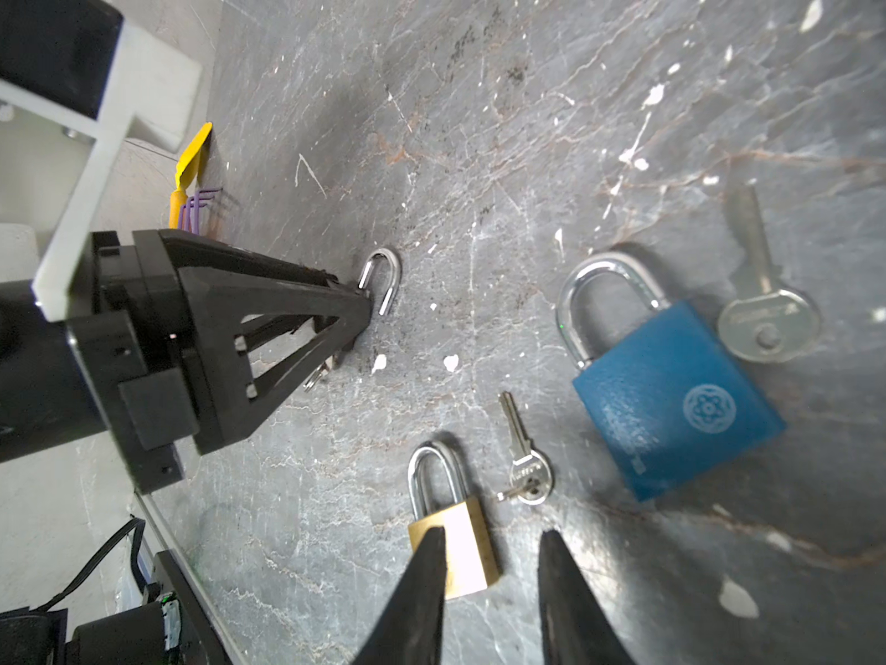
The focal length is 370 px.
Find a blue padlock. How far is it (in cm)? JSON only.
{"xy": [676, 407], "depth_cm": 8.8}
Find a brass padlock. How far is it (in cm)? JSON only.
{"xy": [473, 573], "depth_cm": 12.7}
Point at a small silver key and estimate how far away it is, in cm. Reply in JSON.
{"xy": [772, 322], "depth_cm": 8.9}
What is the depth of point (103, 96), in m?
0.11
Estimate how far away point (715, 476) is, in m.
0.09
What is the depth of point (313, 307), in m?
0.17
